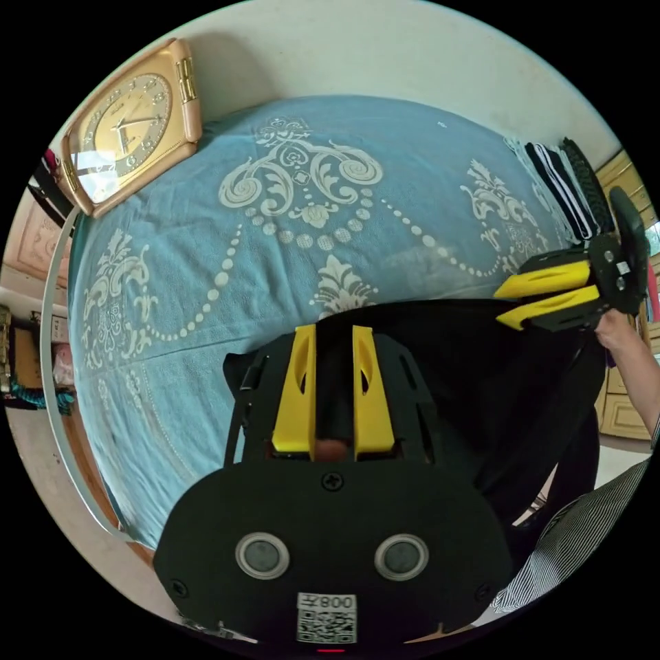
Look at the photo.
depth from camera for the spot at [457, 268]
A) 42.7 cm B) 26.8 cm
B) 26.8 cm
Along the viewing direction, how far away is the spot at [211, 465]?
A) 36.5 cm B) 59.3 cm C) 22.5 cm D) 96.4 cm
C) 22.5 cm
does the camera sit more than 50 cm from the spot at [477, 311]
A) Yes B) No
B) No
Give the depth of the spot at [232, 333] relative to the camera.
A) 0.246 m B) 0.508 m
A) 0.246 m
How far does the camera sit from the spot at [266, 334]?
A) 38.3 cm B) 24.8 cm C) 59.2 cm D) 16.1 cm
B) 24.8 cm
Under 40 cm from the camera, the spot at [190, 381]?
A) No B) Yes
B) Yes
